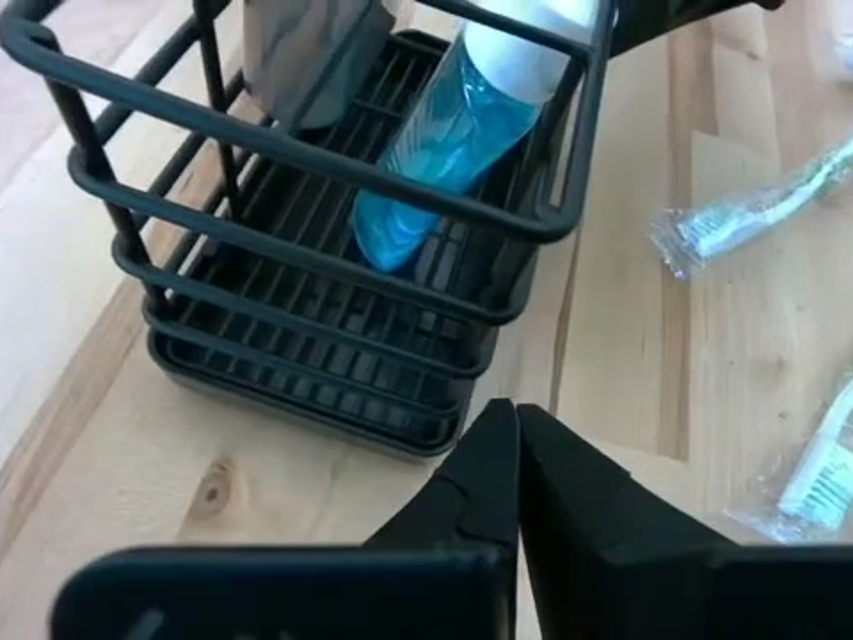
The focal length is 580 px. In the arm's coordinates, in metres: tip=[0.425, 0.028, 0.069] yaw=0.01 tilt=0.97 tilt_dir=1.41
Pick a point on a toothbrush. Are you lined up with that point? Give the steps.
Toothbrush: at (821, 488)
Where the gripper would land if lowered straight down: (473, 482)
Offset right in the picture ≈ 0.095 m
Offset up in the picture ≈ 0.004 m
Picture right, in the arm's axes = (cos(yaw), sin(yaw)) = (cos(0.01), sin(0.01)) = (1.000, 0.010)
Picture up, in the arm's axes = (-sin(yaw), cos(yaw)) = (-0.010, 1.000)
Move = offset right · picture right + offset up · picture up = 0.095 · (1.000, 0.010) + 0.004 · (-0.010, 1.000) = (0.095, 0.005) m
Goal = tip + move = (0.425, 0.028) + (0.095, 0.005) = (0.520, 0.033) m
Distance to move = √(0.095² + 0.005²) = 0.095 m
Lined up (within 0.02 m)? 0.095 ≥ 0.02, so no
